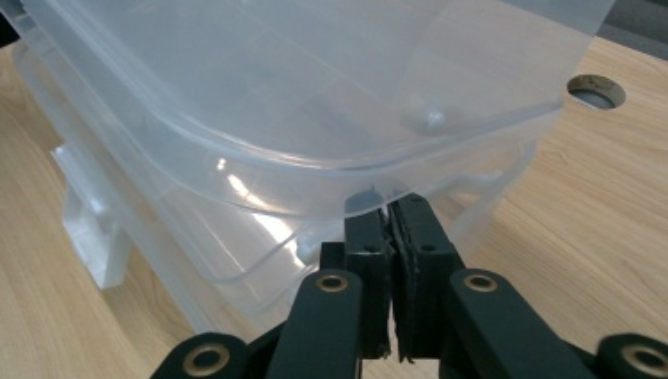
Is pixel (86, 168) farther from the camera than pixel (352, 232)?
Yes
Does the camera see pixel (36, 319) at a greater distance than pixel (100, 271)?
Yes
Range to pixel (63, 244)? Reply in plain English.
I'd estimate 0.298 m.
